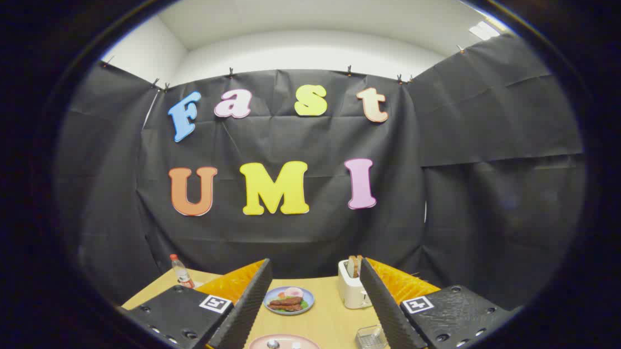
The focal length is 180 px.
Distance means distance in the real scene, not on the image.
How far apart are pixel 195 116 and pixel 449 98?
1520 millimetres

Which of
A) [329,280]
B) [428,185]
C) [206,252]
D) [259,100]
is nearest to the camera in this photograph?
[329,280]

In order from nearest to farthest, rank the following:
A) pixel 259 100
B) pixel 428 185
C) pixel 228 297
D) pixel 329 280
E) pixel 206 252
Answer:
pixel 228 297
pixel 329 280
pixel 206 252
pixel 428 185
pixel 259 100

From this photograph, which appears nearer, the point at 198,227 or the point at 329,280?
the point at 329,280

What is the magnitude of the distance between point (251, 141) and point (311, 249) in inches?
28.97

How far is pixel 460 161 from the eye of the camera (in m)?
0.662

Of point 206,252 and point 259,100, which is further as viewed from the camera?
point 259,100

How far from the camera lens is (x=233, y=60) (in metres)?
0.976

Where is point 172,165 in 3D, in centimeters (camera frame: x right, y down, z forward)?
(-84.0, -7.6, 84.5)

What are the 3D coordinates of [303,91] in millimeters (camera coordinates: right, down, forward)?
(-52, -596, 1008)

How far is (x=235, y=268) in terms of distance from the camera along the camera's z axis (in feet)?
2.599

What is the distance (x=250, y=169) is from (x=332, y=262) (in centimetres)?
72.3

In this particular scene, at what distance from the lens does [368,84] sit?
104.9cm

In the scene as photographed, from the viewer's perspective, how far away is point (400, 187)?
0.940 meters

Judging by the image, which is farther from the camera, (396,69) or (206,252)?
(396,69)

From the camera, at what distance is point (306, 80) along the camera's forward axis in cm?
101.3

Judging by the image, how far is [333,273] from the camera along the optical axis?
0.856m

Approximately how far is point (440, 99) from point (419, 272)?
1239 millimetres

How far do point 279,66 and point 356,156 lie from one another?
2.885 ft

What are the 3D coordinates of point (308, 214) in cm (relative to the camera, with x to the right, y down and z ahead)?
(-1.2, 23.7, 90.3)

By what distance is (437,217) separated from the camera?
79.2 cm

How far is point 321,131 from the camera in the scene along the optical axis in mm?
991

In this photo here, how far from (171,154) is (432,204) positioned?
1.600 meters
